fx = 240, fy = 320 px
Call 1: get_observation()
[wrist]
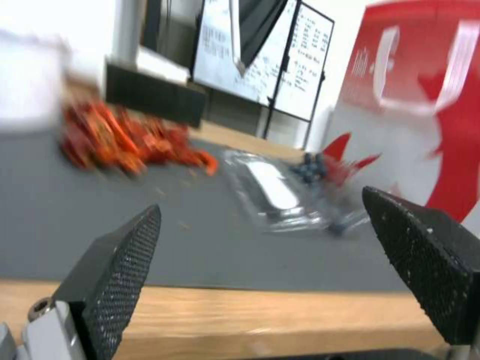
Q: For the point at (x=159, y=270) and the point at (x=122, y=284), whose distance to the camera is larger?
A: point at (x=159, y=270)
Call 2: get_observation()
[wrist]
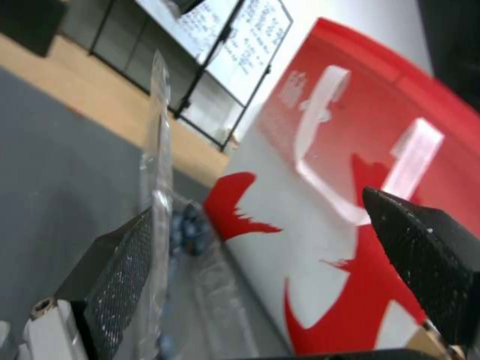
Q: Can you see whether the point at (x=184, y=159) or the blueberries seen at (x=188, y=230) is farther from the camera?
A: point at (x=184, y=159)
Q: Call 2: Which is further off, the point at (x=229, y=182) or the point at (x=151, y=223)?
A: point at (x=229, y=182)
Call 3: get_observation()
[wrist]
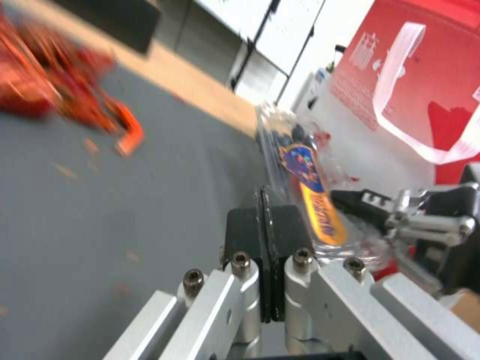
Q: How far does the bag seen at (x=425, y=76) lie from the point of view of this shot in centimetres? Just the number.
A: 30.8
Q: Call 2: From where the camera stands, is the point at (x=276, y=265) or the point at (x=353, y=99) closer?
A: point at (x=353, y=99)
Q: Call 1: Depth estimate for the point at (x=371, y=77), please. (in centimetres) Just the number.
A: 47.4
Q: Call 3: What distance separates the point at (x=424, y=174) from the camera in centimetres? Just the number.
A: 31.7
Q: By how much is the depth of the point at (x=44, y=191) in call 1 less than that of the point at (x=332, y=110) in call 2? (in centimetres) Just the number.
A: 9.3
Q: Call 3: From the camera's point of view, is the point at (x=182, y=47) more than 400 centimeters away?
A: no
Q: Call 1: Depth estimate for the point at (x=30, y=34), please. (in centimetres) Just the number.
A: 25.2
